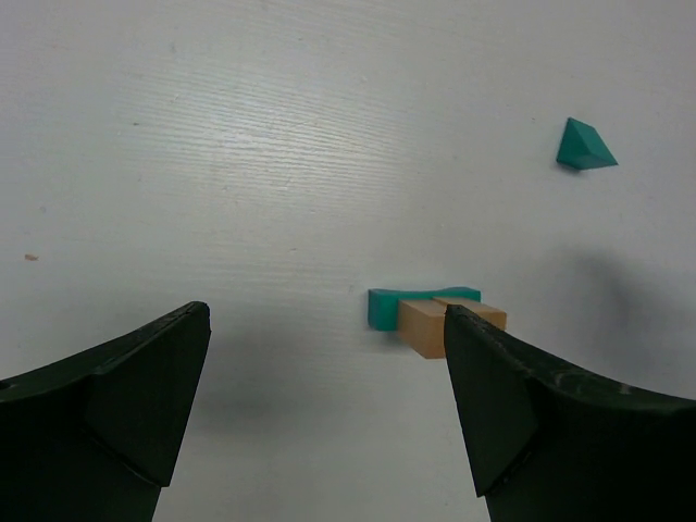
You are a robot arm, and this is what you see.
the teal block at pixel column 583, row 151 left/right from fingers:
17.9 centimetres right
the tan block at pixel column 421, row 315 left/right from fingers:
5.2 centimetres right
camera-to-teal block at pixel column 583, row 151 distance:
30.4 centimetres
